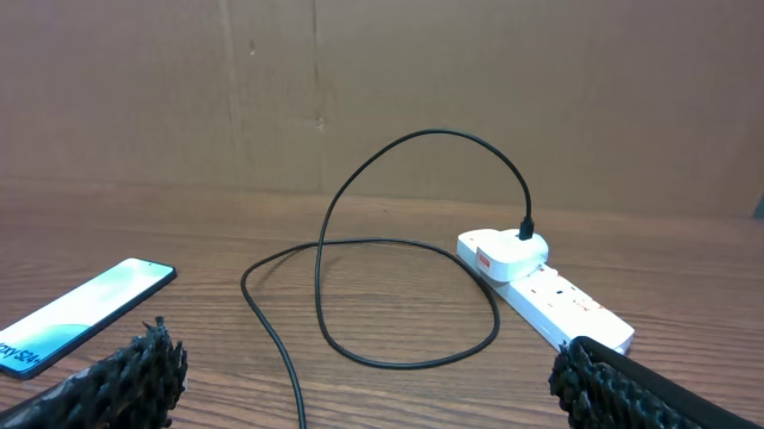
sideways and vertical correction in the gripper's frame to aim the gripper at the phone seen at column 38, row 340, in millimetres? 299 mm to the left / 170 mm down.
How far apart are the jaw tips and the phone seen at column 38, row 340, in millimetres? 391 mm.
